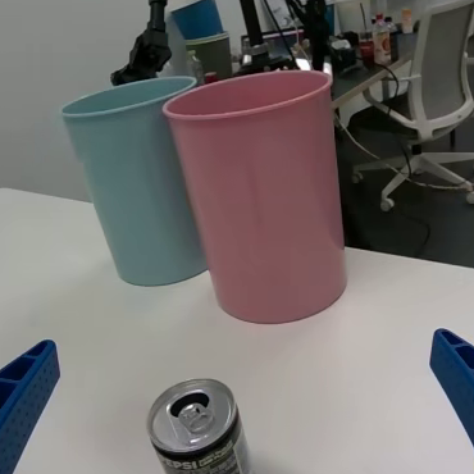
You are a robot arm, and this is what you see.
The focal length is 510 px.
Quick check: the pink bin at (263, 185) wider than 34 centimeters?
no
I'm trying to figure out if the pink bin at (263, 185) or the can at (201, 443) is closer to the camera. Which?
the can
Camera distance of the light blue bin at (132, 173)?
55.4 centimeters
